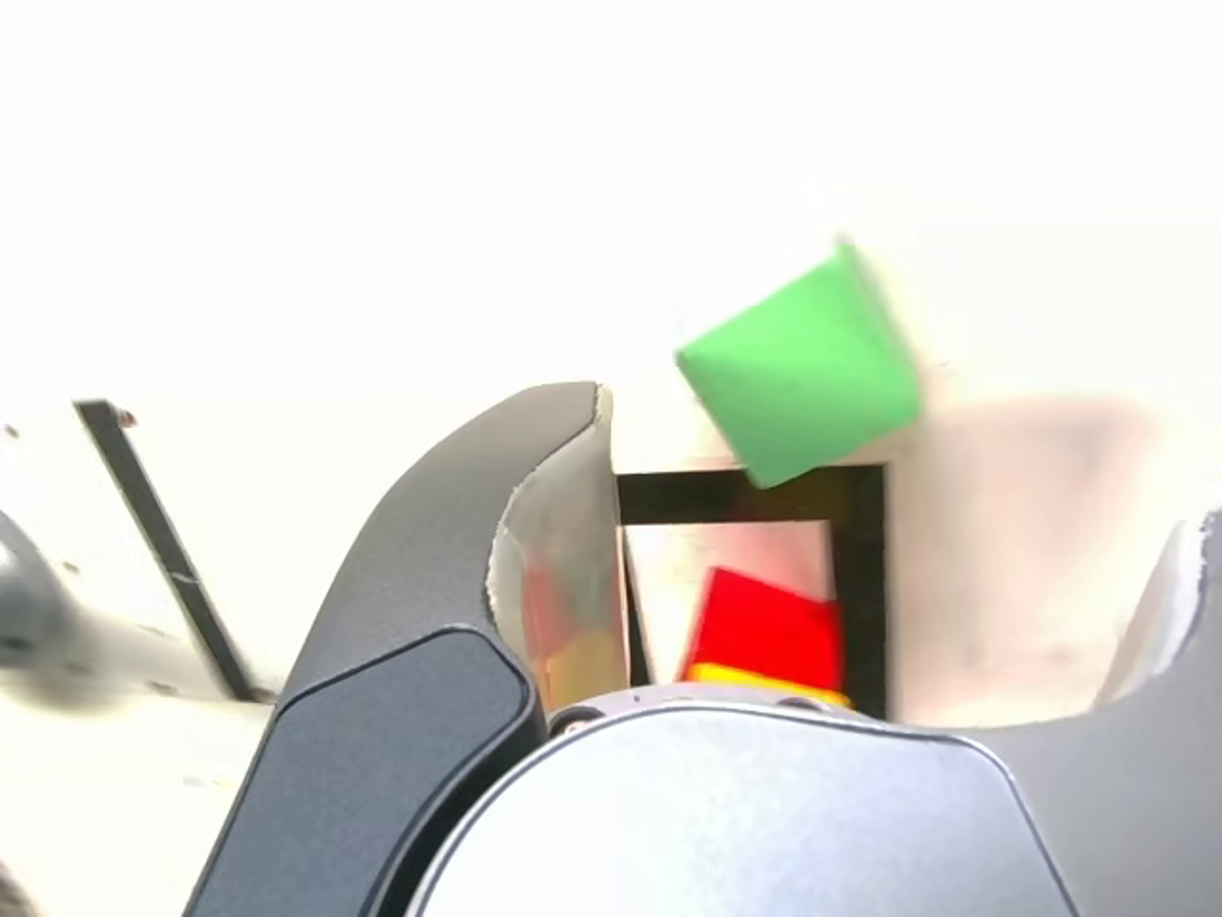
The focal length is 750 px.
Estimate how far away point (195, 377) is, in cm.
25.9
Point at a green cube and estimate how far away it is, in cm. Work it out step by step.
Pixel: (808, 373)
Edge pixels: (722, 432), (891, 323)
Apparent span = √((891 − 722)² + (432 − 323)²) = 201 px
Real span ≈ 4.3 cm
Depth = focal length × real span / apparent span = 750 × 4.3 / 201 = 16.0 cm
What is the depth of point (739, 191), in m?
0.18
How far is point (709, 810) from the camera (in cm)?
5.4
